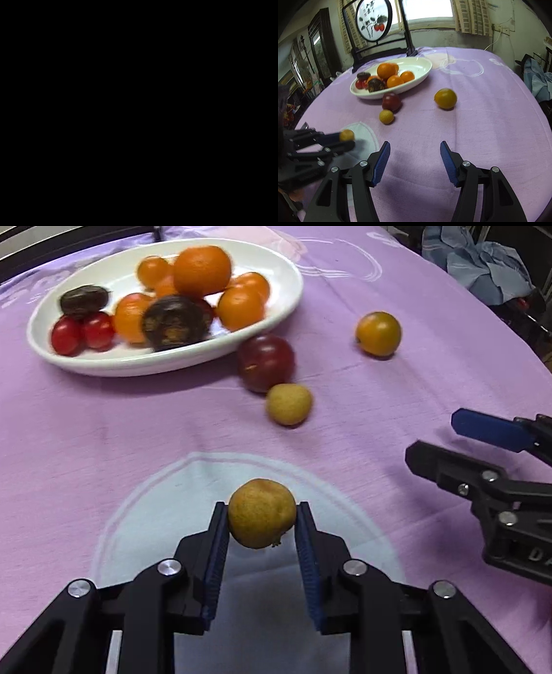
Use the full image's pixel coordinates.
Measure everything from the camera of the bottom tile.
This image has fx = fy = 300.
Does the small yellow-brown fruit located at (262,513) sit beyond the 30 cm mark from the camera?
Nope
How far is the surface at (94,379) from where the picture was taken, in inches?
7.4 in
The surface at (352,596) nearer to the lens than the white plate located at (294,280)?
Yep
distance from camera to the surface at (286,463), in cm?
16.9 cm
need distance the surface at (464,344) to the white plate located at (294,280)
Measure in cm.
19.3 cm
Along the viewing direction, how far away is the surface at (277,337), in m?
0.182 m
